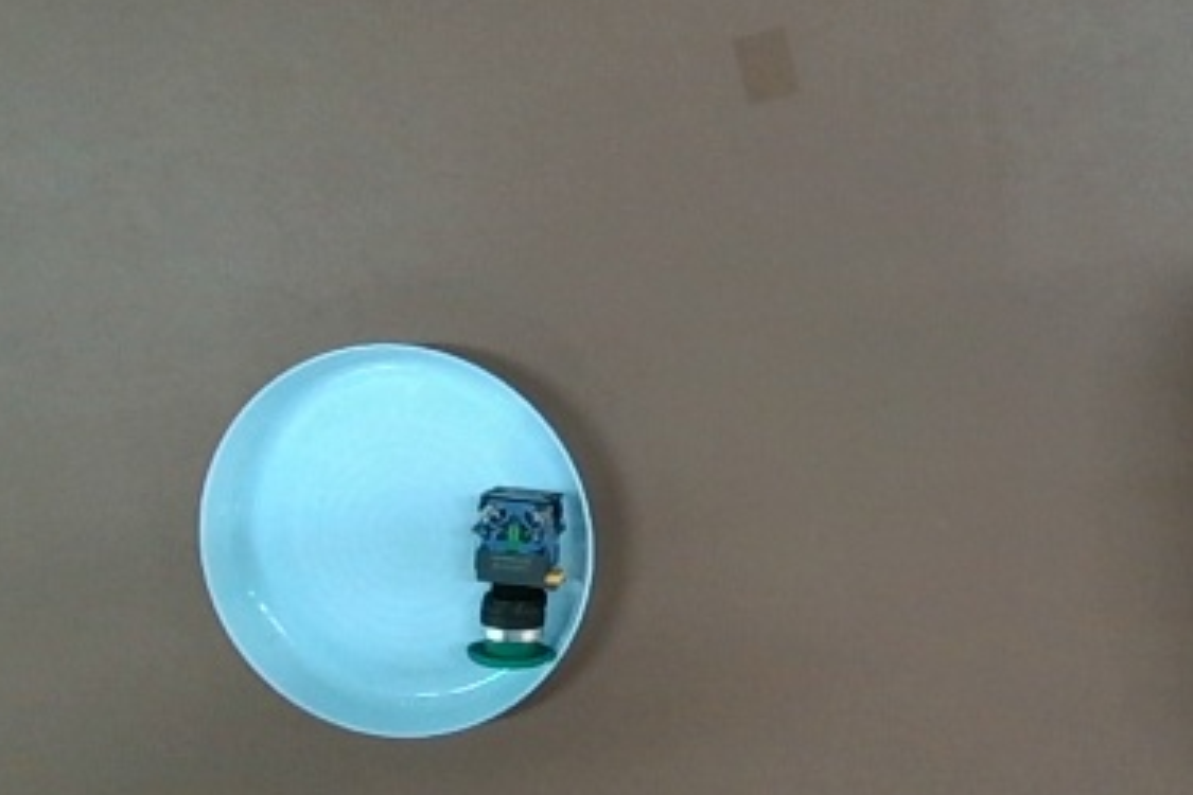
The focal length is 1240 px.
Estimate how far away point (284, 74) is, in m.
0.559
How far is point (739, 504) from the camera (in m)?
0.568
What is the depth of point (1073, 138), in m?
0.540
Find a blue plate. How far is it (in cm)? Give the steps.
Pixel: (351, 469)
Edge pixels: (396, 345), (396, 736)
Span in pixels = 736 - 345 = 391 px
Real span: about 18.3 cm
Depth = focal length * real span / span in pixels = 1240 * 18.3 / 391 = 58.0 cm
